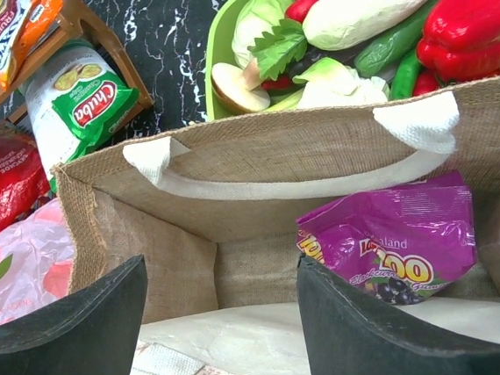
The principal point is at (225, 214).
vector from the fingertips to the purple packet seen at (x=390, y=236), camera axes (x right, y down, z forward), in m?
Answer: (0.128, -0.002, 0.140)
